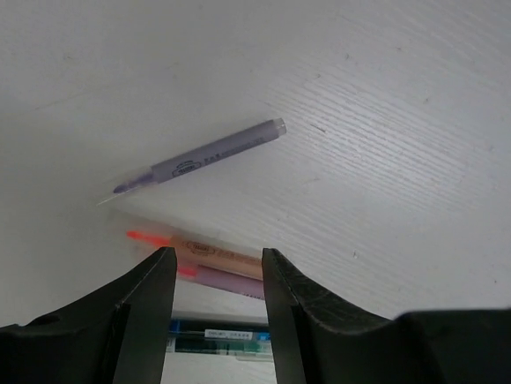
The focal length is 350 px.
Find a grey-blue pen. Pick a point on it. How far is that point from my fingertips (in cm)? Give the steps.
Where the fingertips would meet: at (217, 254), depth ≈ 14.9 cm
Grey-blue pen: at (267, 131), depth ≈ 20.0 cm
Forward = object depth - fingertip depth = 20.0 - 14.9 = 5.1 cm
Right of the fingertips ≈ 2.7 cm
Down from the fingertips ≈ -6.5 cm
Straight-line distance = √(forward² + right² + down²) = √(5.1² + 2.7² + (-6.5)²) = 8.7 cm
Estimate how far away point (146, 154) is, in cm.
20.5
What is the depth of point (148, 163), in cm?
20.6
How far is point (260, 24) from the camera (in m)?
0.196
